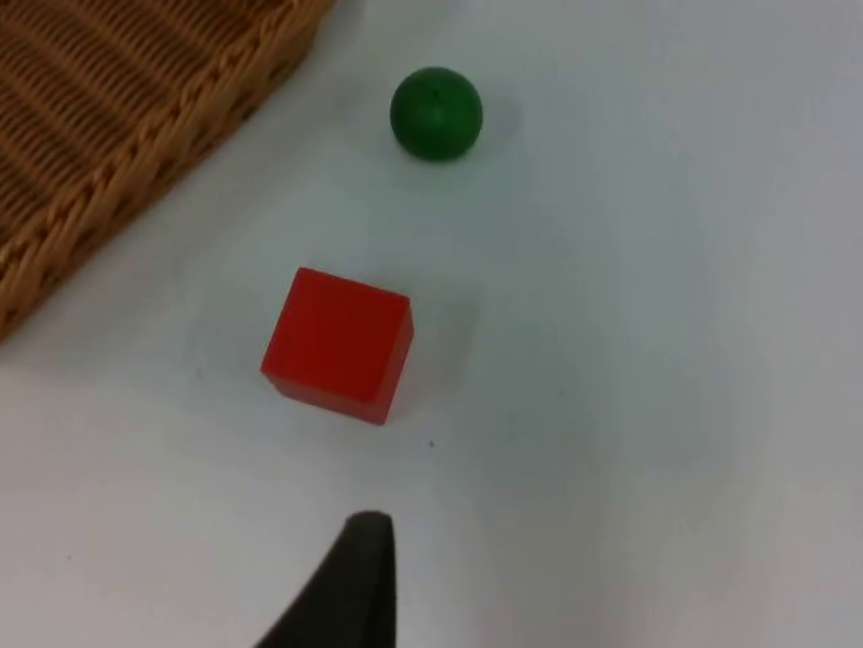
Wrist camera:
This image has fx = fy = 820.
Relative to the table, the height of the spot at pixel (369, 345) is 0.05 meters.
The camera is 0.37 meters above the table.
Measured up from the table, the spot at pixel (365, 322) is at 0.05 meters.
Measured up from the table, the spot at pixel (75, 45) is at 0.02 meters.
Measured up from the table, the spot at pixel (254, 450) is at 0.00 meters.
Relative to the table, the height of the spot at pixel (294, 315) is 0.05 meters.
